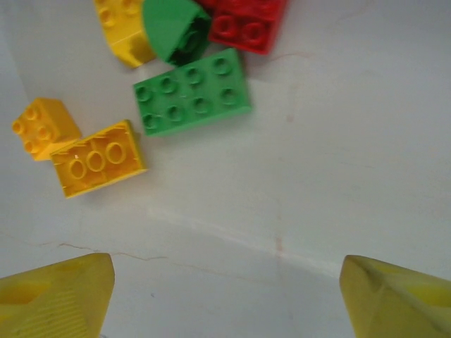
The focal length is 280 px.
- Which is nearer the gripper: the small green studded plastic brick at (202, 91), or the red lego at (244, 24)?
- The small green studded plastic brick
- I'm trying to aim at the green lego at (176, 24) — tell me the sideways and up/down shift. (in millimetres) No need to be exact.
- 26 mm left; 75 mm up
- Compute the distance along the gripper's forward axis from the finger tips to the green lego at (176, 24). (in millimetres) No need to be exact.
- 85 mm
